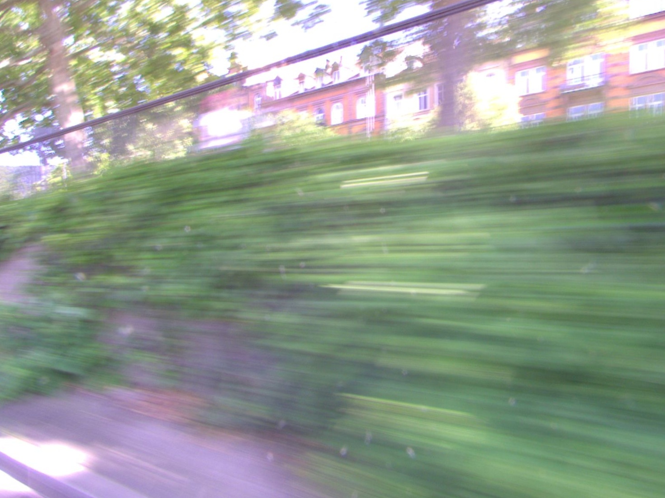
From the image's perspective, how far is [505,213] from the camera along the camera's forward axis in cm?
242

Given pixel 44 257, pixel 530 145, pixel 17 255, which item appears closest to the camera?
pixel 530 145

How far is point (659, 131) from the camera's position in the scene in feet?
6.55

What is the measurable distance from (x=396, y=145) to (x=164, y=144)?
2.21 metres

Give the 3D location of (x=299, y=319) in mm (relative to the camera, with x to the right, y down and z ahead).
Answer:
(-218, 448, 2907)

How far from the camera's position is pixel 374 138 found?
10.1 feet

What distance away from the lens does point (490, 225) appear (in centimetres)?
230

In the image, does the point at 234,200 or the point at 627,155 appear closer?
the point at 627,155

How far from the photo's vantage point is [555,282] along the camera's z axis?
5.82 feet

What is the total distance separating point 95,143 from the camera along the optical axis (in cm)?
545

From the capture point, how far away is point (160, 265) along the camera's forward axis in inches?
146

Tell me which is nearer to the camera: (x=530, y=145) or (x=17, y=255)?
(x=530, y=145)

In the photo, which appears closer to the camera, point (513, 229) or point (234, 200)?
point (513, 229)

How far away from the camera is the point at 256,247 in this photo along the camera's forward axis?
9.74 feet

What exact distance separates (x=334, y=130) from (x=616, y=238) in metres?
1.57

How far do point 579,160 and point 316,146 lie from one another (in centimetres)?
181

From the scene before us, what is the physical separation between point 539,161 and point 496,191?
10.8 inches

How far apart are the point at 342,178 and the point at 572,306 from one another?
4.75 feet

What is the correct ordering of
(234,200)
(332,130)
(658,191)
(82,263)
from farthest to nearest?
(82,263) > (234,200) > (332,130) > (658,191)

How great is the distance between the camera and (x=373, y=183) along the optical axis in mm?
2645

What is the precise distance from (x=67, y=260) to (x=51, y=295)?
0.40 metres

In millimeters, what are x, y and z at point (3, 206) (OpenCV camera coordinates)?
(-4202, -514, 5810)

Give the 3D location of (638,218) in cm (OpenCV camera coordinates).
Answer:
(135, -13, 191)
